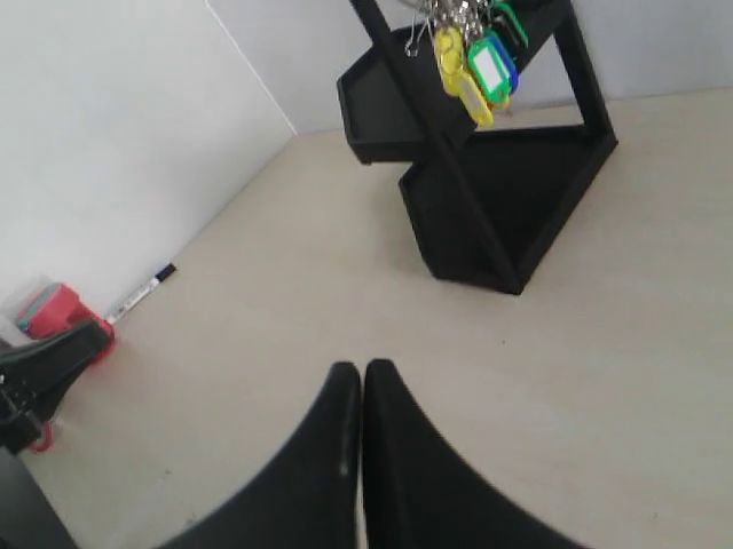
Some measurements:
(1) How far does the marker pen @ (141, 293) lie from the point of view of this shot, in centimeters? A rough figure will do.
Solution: 97 cm
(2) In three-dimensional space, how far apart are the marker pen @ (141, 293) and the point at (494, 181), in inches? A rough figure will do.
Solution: 25 in
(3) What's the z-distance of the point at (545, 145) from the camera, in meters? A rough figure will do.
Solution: 0.65 m
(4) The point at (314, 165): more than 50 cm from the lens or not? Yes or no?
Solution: yes
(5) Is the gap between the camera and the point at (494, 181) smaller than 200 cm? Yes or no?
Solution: yes
